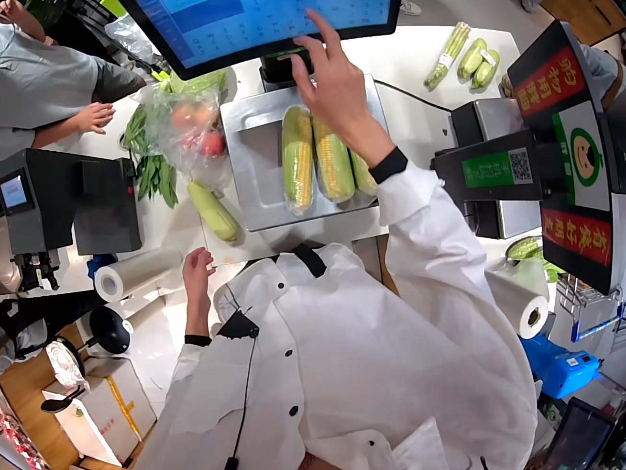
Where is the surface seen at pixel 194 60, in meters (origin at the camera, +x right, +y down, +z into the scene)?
(-0.178, -0.281, 0.380)

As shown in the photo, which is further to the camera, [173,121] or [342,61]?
[173,121]

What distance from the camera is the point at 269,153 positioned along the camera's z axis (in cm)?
61.2

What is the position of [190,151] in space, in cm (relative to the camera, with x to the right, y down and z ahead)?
(-29.3, -20.4, 65.0)

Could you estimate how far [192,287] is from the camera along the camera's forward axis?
1.769 ft

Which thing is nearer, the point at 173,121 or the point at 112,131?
the point at 173,121

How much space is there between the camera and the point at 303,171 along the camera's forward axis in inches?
22.46

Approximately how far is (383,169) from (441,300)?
0.189 m

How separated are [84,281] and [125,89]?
79.2cm

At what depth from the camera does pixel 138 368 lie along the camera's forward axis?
1622 millimetres

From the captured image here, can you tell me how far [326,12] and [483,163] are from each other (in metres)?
0.420

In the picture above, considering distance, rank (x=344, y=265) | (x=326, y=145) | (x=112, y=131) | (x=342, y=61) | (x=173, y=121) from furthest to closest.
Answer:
(x=112, y=131), (x=173, y=121), (x=326, y=145), (x=344, y=265), (x=342, y=61)

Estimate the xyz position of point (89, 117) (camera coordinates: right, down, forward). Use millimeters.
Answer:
(-707, -385, 686)

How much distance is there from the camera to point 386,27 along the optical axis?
1.304 feet

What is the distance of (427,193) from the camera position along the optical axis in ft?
1.216

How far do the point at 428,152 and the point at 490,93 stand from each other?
0.337 metres

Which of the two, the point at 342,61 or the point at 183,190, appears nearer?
the point at 342,61

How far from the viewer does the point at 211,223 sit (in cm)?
71.4

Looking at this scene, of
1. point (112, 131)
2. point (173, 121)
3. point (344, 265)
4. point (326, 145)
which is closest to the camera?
point (344, 265)

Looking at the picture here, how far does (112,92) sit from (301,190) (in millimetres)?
939

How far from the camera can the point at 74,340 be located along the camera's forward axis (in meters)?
1.464

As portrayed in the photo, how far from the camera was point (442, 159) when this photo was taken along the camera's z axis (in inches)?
27.38

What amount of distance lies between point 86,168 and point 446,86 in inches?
39.05
